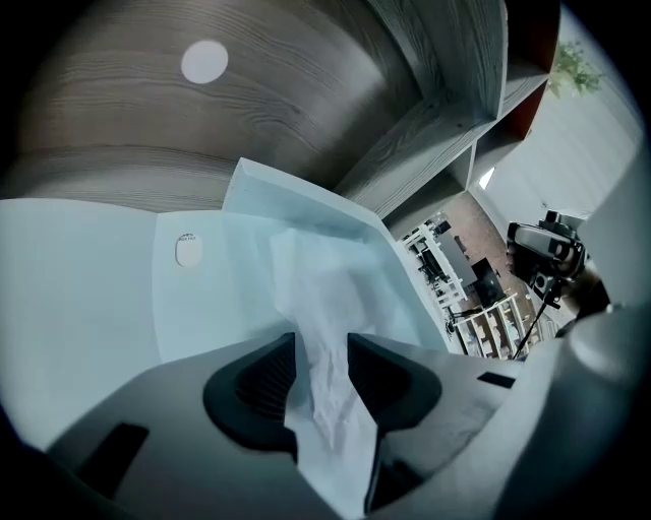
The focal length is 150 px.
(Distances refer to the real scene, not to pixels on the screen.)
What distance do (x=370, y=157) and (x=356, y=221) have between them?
18.6cm

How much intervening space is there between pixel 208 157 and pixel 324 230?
7.63 inches

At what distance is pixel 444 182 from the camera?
362 millimetres

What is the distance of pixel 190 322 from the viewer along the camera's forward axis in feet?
0.25

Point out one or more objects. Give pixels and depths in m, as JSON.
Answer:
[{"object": "paper", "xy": [326, 295], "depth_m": 0.157}]

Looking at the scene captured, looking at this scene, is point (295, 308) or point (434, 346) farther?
point (434, 346)

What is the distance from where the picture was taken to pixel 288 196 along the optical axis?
122mm

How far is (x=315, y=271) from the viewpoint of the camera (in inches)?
6.49

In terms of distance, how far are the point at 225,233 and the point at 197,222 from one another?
0.03 m

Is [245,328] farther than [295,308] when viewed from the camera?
No

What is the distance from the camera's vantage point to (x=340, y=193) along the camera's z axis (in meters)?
0.33

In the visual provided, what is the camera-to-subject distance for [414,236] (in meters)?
2.43

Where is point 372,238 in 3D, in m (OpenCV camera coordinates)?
(0.075, -0.035, 0.228)

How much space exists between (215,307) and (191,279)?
0.085 feet

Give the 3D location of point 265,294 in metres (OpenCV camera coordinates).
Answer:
(-0.047, 0.027, 0.119)

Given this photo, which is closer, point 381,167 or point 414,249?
point 381,167

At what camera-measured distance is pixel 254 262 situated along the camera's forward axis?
0.13m

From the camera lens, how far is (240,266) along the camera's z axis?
0.12 meters
